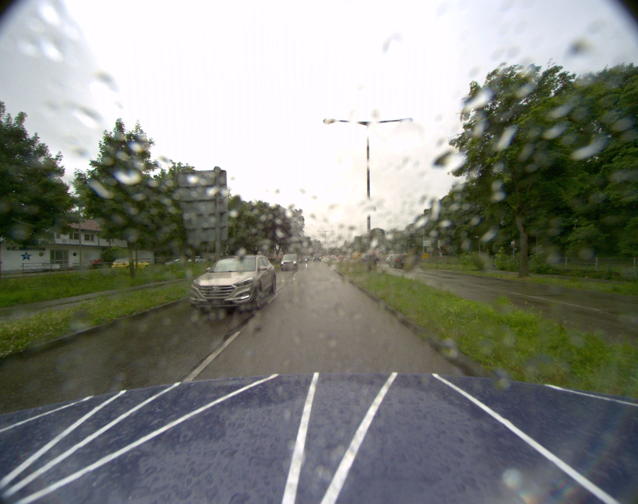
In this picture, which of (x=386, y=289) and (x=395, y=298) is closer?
(x=395, y=298)

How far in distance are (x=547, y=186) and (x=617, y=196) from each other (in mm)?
17213

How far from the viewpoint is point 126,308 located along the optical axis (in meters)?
7.00

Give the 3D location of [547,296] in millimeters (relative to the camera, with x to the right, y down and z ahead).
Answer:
(9614, 1869, 9804)

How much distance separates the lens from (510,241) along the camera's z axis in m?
33.6

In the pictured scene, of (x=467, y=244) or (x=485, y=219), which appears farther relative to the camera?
(x=467, y=244)

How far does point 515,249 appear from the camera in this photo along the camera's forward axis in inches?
1188

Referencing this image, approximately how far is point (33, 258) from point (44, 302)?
26.2 meters

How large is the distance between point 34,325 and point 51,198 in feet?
45.2

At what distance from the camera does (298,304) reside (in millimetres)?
7800

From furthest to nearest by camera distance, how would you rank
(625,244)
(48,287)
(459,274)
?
(625,244), (459,274), (48,287)

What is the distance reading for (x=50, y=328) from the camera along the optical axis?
4601mm

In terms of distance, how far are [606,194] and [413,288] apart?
90.3 ft

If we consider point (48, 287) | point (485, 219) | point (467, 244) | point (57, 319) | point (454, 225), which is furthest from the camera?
point (454, 225)

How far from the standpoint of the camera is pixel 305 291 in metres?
10.7

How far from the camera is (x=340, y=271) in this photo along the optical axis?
18.7 meters

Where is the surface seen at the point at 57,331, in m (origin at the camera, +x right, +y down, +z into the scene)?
(-5.44, 1.66, 4.71)

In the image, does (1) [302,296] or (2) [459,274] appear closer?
(1) [302,296]

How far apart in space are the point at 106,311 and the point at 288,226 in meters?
42.9

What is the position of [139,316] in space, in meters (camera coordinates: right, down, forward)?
(-5.04, 1.81, 6.38)

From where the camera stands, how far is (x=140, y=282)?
44.2 feet

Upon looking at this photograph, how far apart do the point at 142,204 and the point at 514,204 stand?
23823mm

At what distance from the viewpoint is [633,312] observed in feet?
27.9
